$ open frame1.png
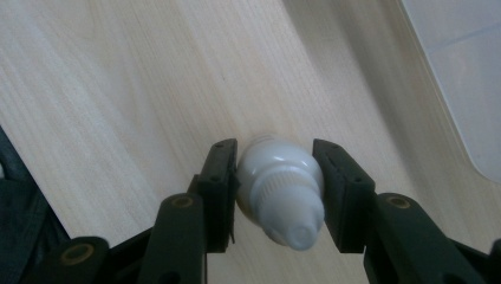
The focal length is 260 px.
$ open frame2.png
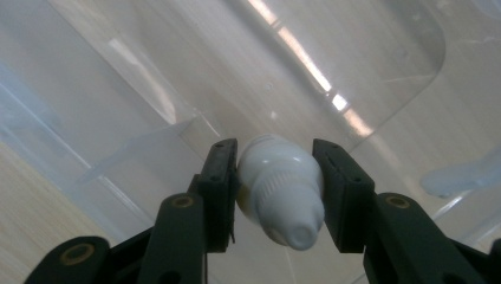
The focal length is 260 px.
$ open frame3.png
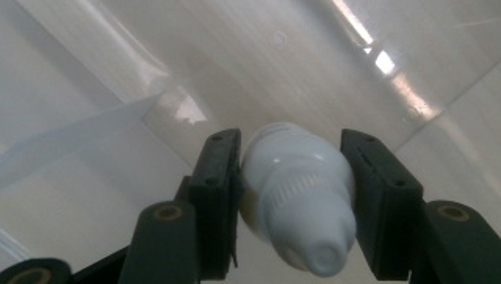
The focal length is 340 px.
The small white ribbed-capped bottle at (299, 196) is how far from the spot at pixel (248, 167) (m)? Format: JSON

{"value_m": 0.020}

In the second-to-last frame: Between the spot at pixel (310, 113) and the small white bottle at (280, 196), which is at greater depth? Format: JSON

{"value": "spot at pixel (310, 113)"}

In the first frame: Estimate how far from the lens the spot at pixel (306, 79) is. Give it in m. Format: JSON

{"value_m": 0.137}

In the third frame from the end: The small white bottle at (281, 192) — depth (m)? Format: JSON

{"value_m": 0.073}

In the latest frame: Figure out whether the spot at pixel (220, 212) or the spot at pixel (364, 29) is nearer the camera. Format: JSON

{"value": "spot at pixel (220, 212)"}

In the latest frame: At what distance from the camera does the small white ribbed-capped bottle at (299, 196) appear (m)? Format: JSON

{"value_m": 0.075}

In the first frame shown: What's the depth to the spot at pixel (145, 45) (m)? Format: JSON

{"value_m": 0.131}

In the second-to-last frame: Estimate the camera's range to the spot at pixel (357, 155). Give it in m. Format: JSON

{"value_m": 0.189}

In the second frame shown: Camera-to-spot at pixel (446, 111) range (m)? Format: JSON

{"value_m": 0.183}

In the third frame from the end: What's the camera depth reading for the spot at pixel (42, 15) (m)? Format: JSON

{"value_m": 0.127}

